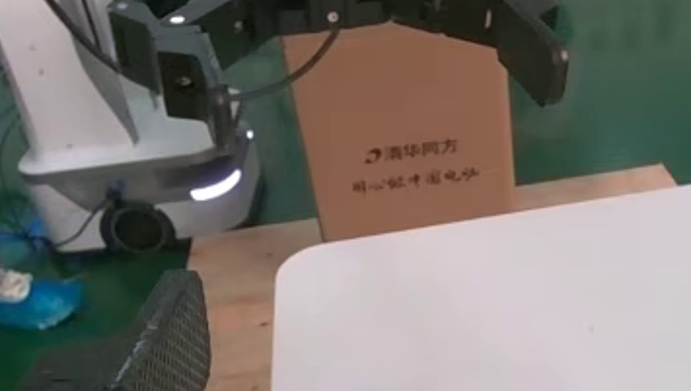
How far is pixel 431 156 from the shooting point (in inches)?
60.29

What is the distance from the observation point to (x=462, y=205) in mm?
1596

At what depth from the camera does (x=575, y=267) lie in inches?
28.75

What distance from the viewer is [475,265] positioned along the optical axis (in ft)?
2.447

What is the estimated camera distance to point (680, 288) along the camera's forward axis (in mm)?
686
